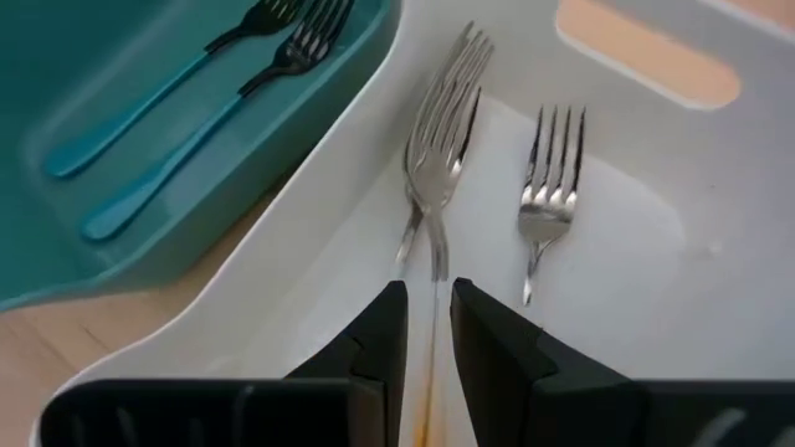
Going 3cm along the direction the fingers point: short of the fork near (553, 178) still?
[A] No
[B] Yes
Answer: B
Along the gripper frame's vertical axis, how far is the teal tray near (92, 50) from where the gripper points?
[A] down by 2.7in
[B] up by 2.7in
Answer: B
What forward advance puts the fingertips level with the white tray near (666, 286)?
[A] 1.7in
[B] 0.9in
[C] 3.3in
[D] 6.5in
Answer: A
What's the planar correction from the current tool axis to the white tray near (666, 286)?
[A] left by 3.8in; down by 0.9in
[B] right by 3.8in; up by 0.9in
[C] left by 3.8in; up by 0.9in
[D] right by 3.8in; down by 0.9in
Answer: D
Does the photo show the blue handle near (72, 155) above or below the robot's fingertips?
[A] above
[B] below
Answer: A
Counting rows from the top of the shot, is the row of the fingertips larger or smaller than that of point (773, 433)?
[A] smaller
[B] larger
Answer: A
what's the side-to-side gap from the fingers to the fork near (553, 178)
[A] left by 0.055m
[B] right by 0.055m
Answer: B
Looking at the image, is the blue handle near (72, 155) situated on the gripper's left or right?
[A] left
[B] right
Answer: A
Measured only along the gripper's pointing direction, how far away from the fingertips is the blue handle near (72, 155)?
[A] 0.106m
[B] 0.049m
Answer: A
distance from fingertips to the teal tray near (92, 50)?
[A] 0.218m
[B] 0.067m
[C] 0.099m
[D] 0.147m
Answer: A
